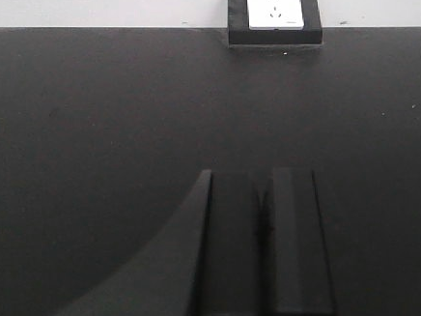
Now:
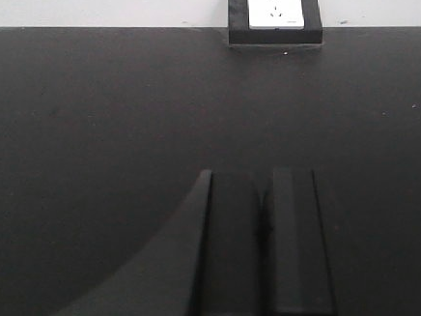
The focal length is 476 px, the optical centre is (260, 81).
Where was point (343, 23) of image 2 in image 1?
[342, 24]
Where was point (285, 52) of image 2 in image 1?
[284, 53]
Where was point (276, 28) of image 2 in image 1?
[276, 29]
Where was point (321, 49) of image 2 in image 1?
[320, 50]
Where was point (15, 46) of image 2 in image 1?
[16, 47]
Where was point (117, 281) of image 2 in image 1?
on the gripper
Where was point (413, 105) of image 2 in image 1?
[413, 106]
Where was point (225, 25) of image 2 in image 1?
[225, 26]
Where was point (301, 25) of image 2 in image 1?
[301, 26]
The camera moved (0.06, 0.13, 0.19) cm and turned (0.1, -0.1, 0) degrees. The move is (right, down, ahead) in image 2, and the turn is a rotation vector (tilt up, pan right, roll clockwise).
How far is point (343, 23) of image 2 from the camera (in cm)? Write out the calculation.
Match in image 1: (342, 24)
Lens distortion: small
Without the rotation = (342, 24) rotated by (-0.1, 0.1, 0) degrees = (343, 25)
Disparity in y = 25 - 23 = 2 px, too small to triangulate
Depth ≈ 84.5 cm
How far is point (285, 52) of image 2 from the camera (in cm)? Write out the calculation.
Match in image 1: (284, 53)
Lens distortion: small
Without the rotation = (284, 53) rotated by (-0.1, 0.1, 0) degrees = (285, 54)
Disparity in y = 54 - 52 = 2 px, too small to triangulate
Depth ≈ 71.8 cm
